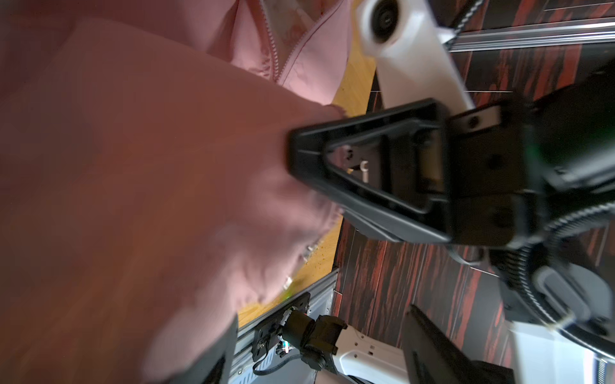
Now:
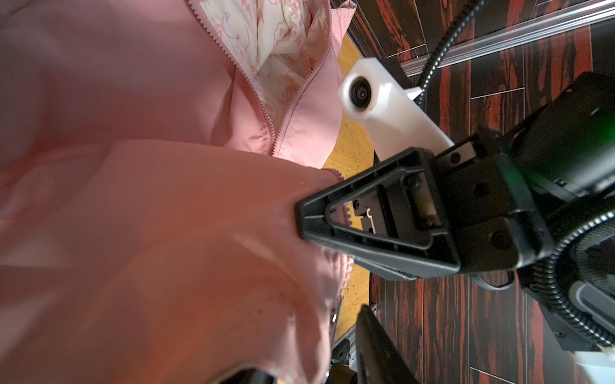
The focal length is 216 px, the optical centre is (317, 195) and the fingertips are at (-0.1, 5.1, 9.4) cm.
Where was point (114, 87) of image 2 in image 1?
out of view
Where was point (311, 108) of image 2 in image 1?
[317, 53]
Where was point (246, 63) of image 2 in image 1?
out of view
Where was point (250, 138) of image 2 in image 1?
[250, 69]
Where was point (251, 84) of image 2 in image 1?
[262, 5]
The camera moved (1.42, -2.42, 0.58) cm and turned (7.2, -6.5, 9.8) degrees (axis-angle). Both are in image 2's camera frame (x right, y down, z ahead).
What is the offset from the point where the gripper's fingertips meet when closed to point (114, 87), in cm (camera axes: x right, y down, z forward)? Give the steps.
Match in image 1: out of view, so can't triangulate
Estimated depth ≈ 17.0 cm
Right of the camera ≈ -16.0 cm
Down from the camera ≈ -8.0 cm
From the fingertips = (right, down, depth) − fingertips = (-16.0, -8.0, 17.0) − (-0.1, 5.1, 9.4) = (-15.9, -13.1, 7.6) cm
Between the fingers? no
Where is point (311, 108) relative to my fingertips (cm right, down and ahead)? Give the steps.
Match in image 1: (317, 53)
Lens distortion: small, but non-square pixels can throw off triangulation
Estimated depth ≈ 28.9 cm
Right of the camera ≈ -0.7 cm
Down from the camera ≈ -11.0 cm
From the fingertips = (right, down, depth) − fingertips = (-0.7, -11.0, 28.9) − (-0.1, 5.1, 9.4) = (-0.6, -16.1, 19.5) cm
Between the fingers? no
